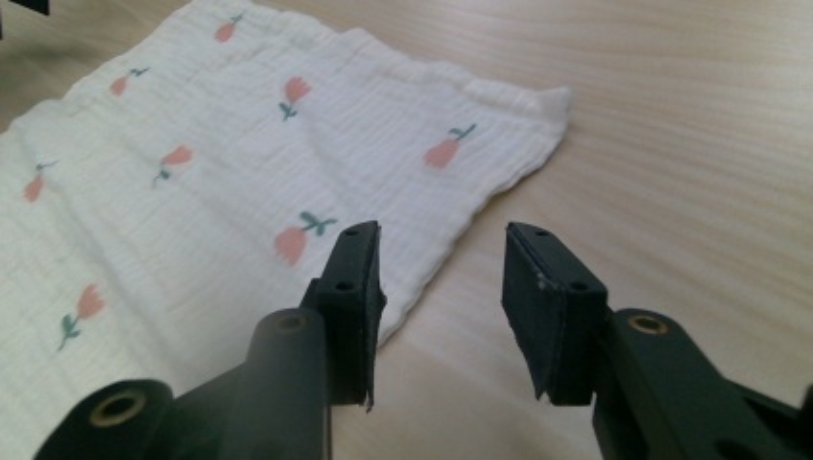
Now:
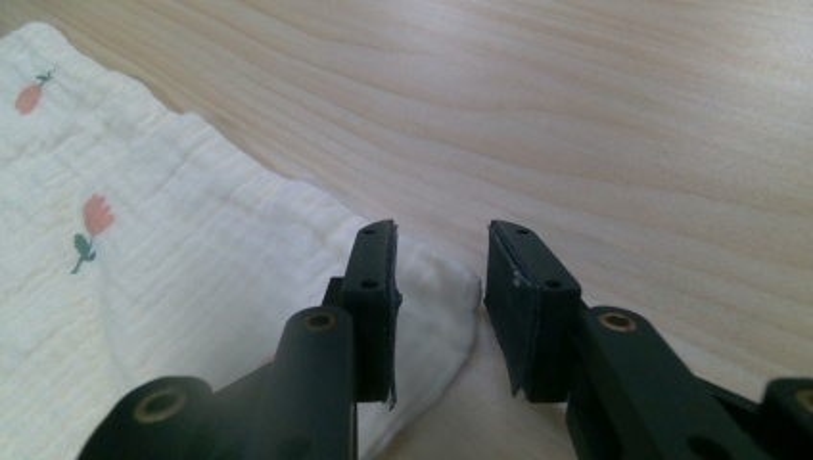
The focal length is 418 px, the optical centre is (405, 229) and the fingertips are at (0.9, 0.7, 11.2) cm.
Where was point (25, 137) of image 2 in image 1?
[229, 53]
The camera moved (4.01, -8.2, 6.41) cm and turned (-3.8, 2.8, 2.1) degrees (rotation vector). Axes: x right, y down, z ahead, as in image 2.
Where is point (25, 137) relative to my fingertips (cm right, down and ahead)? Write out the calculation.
In image 1: (229, 53)
Lens distortion: small
Without the rotation = (229, 53) rotated by (3.8, -2.8, -2.1) degrees = (191, 22)
Parallax in x = 191 - 25 = 166 px
Pixels from centre = 191 - 405 = -214 px
Depth = (focal length * move right - pixels from centre * move ahead) / parallax = (418 * 4.01 - (-214) * 6.41) / 166 = (1676.18 - (-1371.74)) / 166 = 3047.92 / 166 = 18.4 cm
Right of the camera: about -16.9 cm
Down from the camera: about -4.1 cm
From the fingertips = (right, down, depth) - fingertips = (-16.9, -4.1, 18.4) - (0.9, 0.7, 11.2) = (-17.8, -4.8, 7.2) cm
Is that point where the fingertips would close? no
